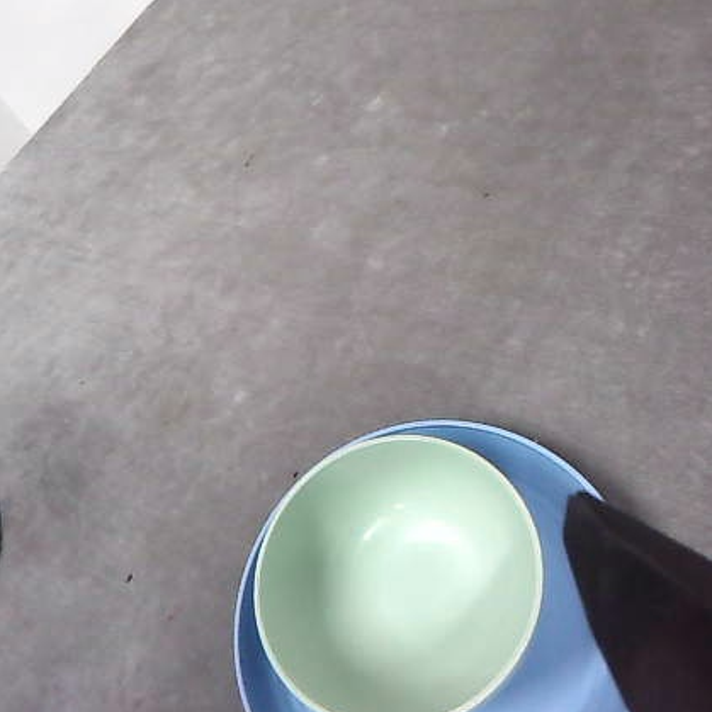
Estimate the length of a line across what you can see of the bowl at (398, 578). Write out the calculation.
Physical size ≈ 13.4 cm
Edges: (254, 583), (541, 583)
Apparent size = 541 − 254 = 287 px
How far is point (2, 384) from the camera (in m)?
0.638
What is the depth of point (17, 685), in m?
0.462
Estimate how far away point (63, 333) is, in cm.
64.7
